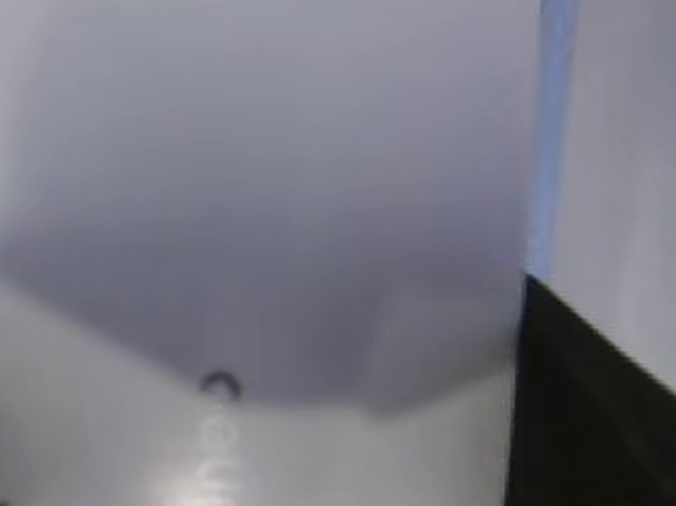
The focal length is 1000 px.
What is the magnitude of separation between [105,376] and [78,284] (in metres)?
0.01

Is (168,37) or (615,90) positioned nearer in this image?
(168,37)

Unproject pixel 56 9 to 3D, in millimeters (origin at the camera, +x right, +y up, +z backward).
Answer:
(-26, 22, -89)

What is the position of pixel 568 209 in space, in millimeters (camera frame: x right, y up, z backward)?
(37, 7, -166)

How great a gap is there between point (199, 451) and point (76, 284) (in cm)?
2.2

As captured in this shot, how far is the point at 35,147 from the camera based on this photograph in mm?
93

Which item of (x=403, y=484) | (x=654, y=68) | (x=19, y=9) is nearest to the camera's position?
(x=19, y=9)

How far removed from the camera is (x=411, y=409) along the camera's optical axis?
0.11m

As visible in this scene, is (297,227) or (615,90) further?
(615,90)

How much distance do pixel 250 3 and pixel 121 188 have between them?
2.2 cm

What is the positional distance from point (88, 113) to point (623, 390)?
55mm

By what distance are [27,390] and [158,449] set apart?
0.048 ft

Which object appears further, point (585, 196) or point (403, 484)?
point (585, 196)

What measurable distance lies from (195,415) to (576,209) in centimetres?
8.5

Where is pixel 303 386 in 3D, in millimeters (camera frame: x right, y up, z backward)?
(-4, -13, -104)

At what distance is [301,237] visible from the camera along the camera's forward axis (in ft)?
0.32

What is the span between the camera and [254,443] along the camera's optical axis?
0.10 metres

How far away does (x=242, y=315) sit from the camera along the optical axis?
10.1 cm

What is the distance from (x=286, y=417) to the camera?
10.5 cm

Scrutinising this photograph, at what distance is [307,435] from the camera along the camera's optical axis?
10.6 cm

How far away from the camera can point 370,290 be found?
4.00 inches

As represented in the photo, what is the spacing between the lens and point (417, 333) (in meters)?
0.10

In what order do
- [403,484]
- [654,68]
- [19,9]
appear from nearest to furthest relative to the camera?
[19,9], [403,484], [654,68]
